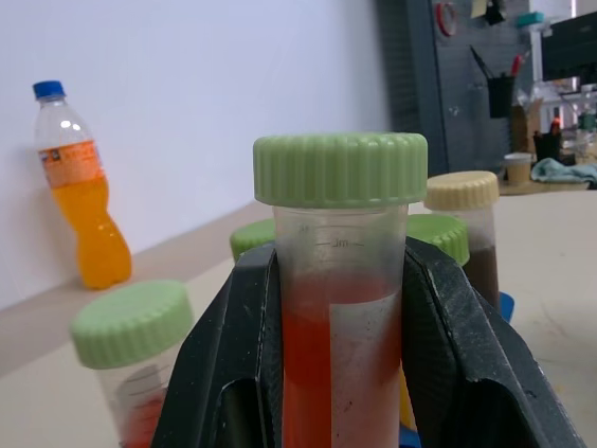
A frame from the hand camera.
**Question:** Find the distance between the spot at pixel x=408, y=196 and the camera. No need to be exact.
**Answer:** 7cm.

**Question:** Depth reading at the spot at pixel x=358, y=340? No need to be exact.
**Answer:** 8cm.

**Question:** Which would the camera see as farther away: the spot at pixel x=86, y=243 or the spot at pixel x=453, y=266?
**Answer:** The spot at pixel x=86, y=243.

